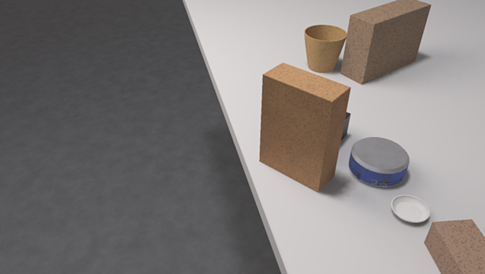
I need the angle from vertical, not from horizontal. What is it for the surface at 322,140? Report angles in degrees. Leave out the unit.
1
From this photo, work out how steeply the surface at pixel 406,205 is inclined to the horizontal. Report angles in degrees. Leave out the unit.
0
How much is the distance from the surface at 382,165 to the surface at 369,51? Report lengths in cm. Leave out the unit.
30.0
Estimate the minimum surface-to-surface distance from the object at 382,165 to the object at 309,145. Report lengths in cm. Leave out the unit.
2.7
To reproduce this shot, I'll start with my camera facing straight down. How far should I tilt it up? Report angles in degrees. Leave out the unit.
53
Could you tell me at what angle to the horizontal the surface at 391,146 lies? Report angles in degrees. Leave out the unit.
0
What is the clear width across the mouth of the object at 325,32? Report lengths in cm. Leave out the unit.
8.5
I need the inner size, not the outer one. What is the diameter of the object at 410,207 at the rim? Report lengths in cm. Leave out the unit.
4.7
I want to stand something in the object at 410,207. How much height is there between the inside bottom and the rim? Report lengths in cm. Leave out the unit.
0.7
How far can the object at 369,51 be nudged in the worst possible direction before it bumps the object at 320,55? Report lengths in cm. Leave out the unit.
0.4
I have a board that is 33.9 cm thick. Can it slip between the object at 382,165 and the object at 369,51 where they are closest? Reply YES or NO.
NO
